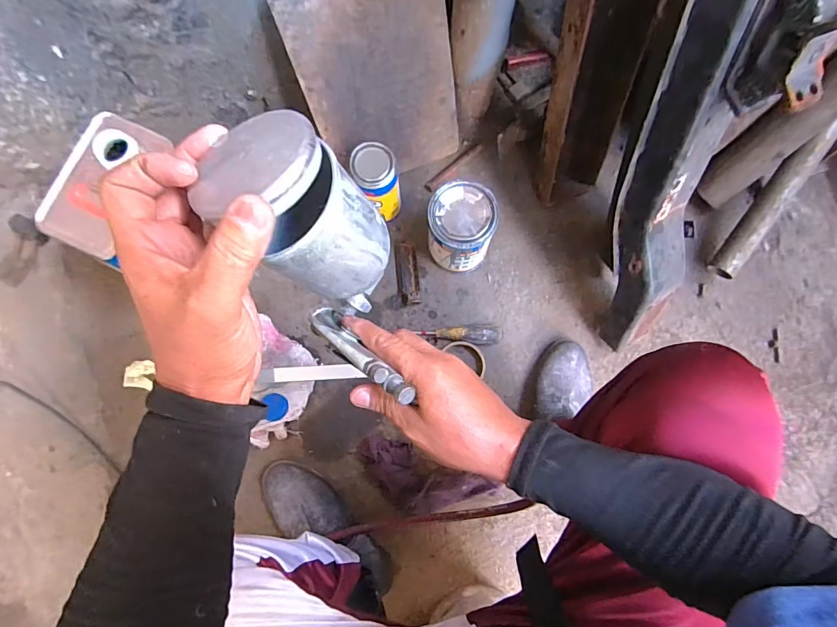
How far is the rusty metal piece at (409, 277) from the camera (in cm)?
76.8
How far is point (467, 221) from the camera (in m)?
0.672
